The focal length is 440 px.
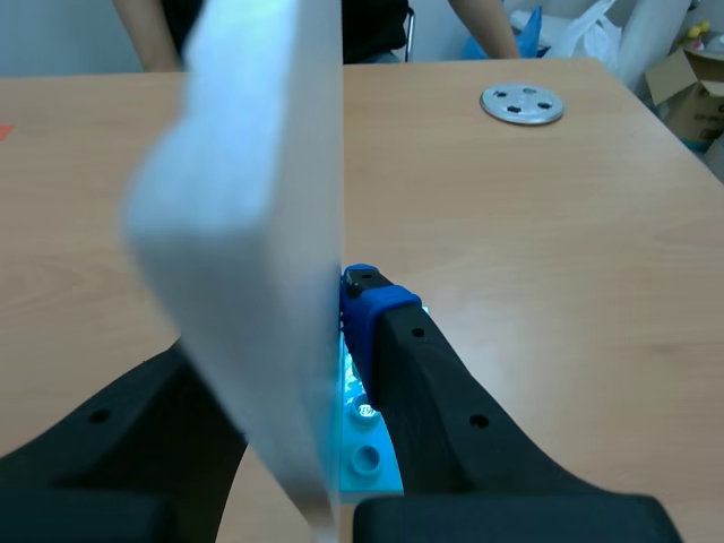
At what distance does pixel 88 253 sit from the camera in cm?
29.1

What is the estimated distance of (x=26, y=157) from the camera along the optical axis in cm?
36.0

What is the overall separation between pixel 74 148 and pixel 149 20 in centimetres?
37.5

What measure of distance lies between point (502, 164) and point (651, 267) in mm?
138

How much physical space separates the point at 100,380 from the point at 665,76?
2079 millimetres

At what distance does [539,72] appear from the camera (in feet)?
1.608

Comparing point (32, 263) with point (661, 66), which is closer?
point (32, 263)

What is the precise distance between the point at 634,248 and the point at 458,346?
15.7cm

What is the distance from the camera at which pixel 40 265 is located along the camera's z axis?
0.930 ft

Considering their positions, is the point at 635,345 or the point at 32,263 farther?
the point at 32,263

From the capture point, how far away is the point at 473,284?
281 mm

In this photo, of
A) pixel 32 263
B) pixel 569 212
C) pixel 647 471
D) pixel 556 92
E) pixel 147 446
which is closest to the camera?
pixel 147 446

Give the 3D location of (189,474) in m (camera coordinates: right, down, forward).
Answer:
(-0.033, 0.038, 0.082)

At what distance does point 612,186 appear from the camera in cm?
35.3

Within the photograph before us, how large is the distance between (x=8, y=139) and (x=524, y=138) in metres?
0.452

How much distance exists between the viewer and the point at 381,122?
1.340 feet

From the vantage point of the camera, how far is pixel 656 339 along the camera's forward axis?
0.839 ft

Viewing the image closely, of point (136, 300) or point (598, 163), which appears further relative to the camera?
point (598, 163)

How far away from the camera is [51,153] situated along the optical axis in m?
0.366

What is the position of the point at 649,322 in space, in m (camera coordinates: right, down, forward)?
(0.169, 0.032, 0.264)

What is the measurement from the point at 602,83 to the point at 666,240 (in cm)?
25.1

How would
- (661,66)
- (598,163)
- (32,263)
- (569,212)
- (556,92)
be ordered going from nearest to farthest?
(32,263) → (569,212) → (598,163) → (556,92) → (661,66)

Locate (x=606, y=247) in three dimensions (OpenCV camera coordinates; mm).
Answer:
(166, -15, 306)
